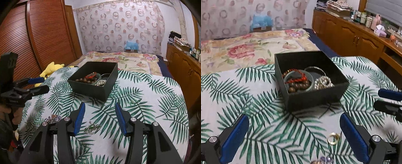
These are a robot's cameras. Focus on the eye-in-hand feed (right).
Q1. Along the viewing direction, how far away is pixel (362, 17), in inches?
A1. Approximately 55.3 inches.

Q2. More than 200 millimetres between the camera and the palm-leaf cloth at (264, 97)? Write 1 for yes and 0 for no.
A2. 1

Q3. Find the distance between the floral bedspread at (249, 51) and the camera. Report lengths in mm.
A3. 948 millimetres, roughly.

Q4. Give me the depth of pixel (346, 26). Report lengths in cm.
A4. That's 140.0 centimetres.

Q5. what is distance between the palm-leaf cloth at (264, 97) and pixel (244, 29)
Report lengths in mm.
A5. roughly 1932 millimetres

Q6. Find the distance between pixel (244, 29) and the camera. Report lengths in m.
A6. About 1.688 metres.

